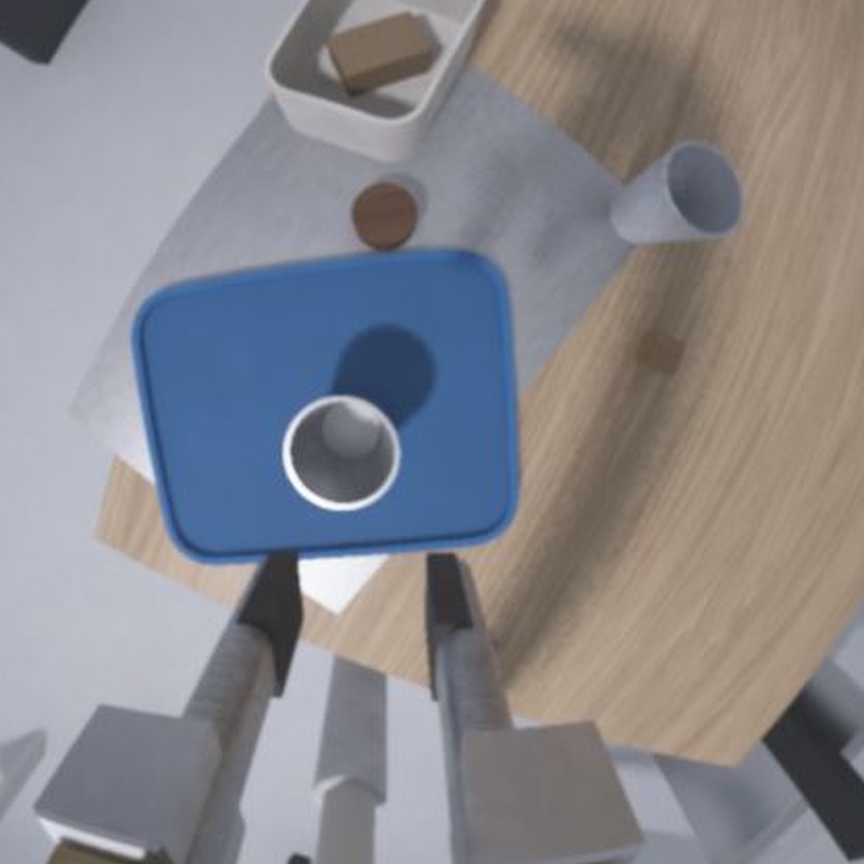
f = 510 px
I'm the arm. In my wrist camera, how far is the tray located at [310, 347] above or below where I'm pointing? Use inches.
Up: 2.4 inches
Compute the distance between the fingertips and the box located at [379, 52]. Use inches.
About 14.7 inches
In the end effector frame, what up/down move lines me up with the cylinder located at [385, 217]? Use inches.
Up: 6.3 inches
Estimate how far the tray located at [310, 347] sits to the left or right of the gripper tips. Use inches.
Left: 2.3 inches
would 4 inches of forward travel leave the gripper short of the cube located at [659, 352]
Yes
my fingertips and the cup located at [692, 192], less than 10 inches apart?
No
